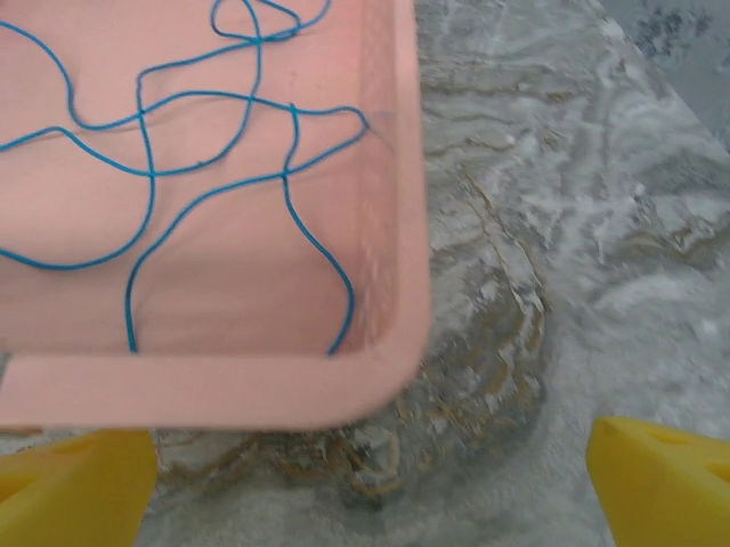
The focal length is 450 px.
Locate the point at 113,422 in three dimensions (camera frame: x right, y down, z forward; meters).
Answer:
(-0.051, 0.030, 0.089)

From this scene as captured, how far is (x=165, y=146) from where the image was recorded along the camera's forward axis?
0.192m

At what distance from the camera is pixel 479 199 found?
196 mm

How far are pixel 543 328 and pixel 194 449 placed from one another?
0.129m

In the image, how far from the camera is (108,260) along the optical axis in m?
0.164

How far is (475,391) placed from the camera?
0.154 metres

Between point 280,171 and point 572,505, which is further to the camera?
point 280,171

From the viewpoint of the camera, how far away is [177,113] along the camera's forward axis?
0.663 feet

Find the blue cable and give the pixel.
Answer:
(148,171)

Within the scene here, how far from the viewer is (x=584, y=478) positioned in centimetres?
14.2

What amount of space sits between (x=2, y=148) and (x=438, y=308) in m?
0.192

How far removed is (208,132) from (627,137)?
205mm

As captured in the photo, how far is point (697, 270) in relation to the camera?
18.6 centimetres

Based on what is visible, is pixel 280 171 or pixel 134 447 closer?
pixel 134 447

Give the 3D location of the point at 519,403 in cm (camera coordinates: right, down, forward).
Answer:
(5.3, 4.5, 15.3)

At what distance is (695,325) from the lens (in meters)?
0.173

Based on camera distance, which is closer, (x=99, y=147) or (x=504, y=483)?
(x=504, y=483)

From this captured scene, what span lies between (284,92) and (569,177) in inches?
5.54
